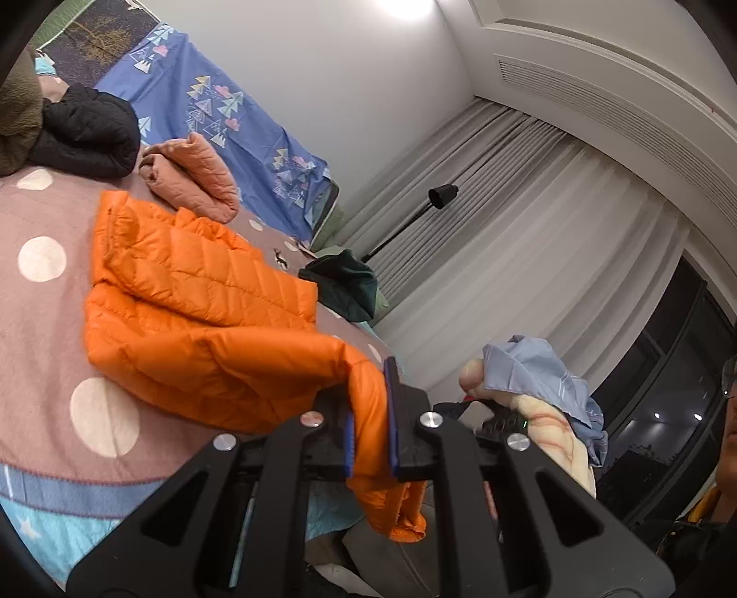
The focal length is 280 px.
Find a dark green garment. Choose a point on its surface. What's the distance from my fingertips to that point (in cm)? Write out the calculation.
Where the fingertips would meet: pixel (368, 365), depth ≈ 13.1 cm
Dark green garment: pixel (346, 283), depth ≈ 87.0 cm
Ahead = object depth − fingertip depth = 87.0 − 13.1 = 73.9 cm
Right of the fingertips ≈ -6.8 cm
Down from the fingertips ≈ -6.1 cm
Straight-line distance = √(ahead² + right² + down²) = √(73.9² + (-6.8)² + (-6.1)²) = 74.5 cm
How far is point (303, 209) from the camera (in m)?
1.508
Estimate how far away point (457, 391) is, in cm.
126.4
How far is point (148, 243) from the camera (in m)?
0.263
